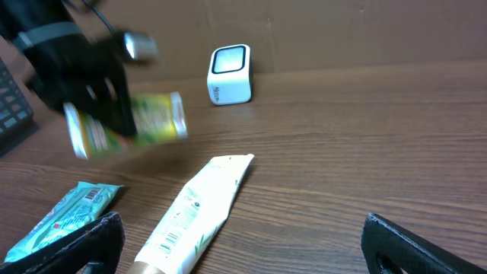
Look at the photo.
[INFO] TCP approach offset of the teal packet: 7.4 inches
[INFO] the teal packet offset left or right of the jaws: Left by 8.6 inches
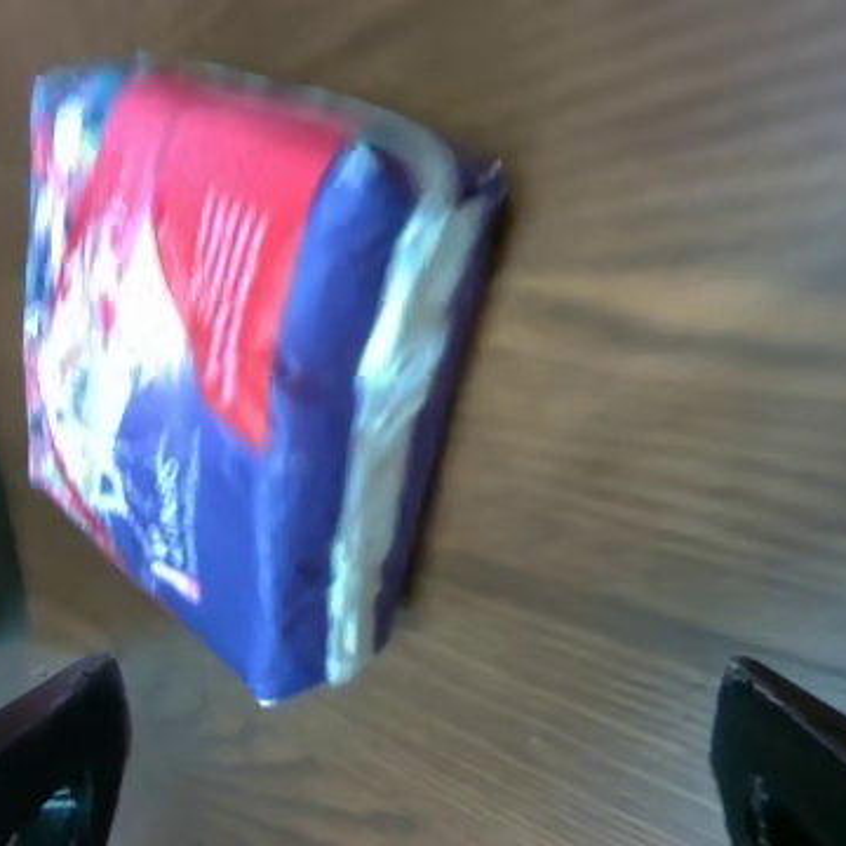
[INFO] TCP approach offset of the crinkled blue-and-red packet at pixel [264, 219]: 2.9 inches
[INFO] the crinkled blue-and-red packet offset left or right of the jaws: Left by 1.1 inches
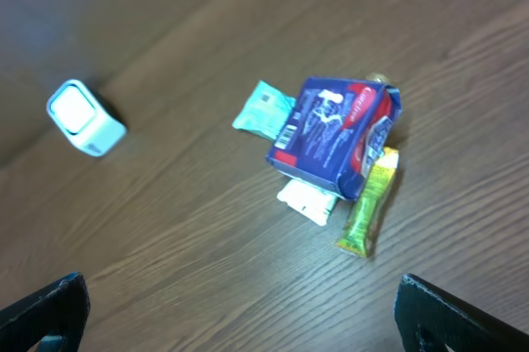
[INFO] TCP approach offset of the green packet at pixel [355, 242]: 8.9 inches
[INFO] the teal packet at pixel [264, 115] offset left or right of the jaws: Right by 1.3 inches
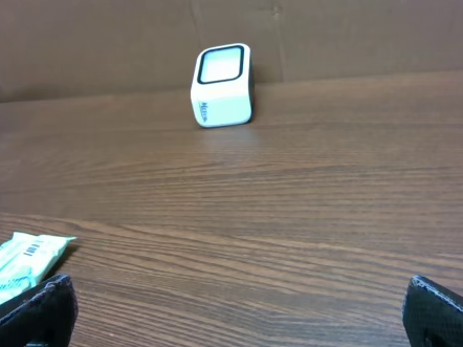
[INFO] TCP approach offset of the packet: 7.5 inches
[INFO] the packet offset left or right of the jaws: Left by 8.6 inches
